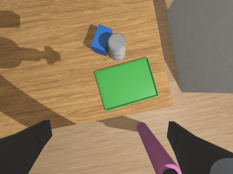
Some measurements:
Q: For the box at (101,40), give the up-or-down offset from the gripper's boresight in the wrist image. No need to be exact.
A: Measured in the wrist cam image, the box at (101,40)'s vertical distance from the end effector's aim line is 8 cm up.
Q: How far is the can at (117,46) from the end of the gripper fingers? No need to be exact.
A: The distance from the fingertips to the can at (117,46) is 30 cm.
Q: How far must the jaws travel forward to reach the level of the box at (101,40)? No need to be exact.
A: Looking down the gripper's axis, the fingertips are behind the box at (101,40) by 36 cm.
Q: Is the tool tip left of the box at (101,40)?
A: No.
